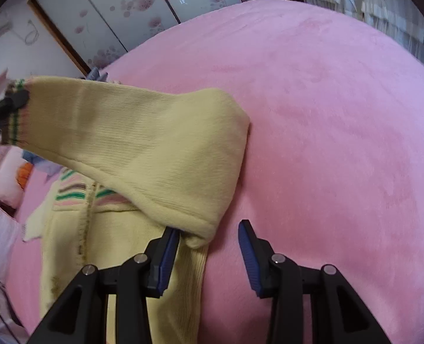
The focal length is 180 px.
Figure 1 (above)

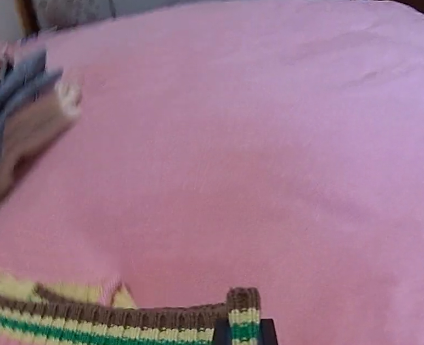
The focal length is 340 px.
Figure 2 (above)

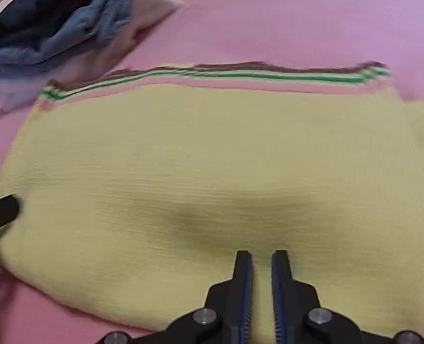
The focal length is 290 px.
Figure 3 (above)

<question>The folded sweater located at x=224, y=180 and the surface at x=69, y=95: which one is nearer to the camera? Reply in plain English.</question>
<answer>Closer: the folded sweater located at x=224, y=180</answer>
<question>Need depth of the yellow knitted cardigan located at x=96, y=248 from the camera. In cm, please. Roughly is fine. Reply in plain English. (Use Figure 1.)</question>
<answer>15 cm or so.</answer>
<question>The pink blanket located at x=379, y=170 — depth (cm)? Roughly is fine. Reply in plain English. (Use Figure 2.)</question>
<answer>Maybe 24 cm.</answer>
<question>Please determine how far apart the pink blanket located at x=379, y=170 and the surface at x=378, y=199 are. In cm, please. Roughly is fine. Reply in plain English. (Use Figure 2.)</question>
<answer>Best guess: 4 cm.</answer>
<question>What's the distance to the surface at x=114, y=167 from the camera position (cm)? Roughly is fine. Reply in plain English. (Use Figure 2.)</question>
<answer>About 30 cm.</answer>
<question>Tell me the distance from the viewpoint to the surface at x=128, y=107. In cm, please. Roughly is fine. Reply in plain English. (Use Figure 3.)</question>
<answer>Approximately 20 cm.</answer>
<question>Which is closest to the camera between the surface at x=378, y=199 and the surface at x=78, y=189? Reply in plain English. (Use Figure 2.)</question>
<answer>The closer one is the surface at x=378, y=199.</answer>
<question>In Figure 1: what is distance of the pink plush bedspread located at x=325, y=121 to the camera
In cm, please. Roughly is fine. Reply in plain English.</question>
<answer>It's roughly 13 cm from the lens.</answer>
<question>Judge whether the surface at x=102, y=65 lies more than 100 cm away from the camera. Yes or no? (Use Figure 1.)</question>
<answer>yes</answer>
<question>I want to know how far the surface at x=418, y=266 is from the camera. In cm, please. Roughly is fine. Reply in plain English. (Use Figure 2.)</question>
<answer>It's roughly 17 cm from the lens.</answer>
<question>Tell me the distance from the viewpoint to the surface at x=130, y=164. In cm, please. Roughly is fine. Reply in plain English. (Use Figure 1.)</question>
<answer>Around 13 cm.</answer>
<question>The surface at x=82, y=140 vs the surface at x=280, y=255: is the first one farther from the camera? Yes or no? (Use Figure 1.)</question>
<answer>yes</answer>
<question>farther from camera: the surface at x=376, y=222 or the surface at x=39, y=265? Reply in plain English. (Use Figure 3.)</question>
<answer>I'd go with the surface at x=39, y=265.</answer>
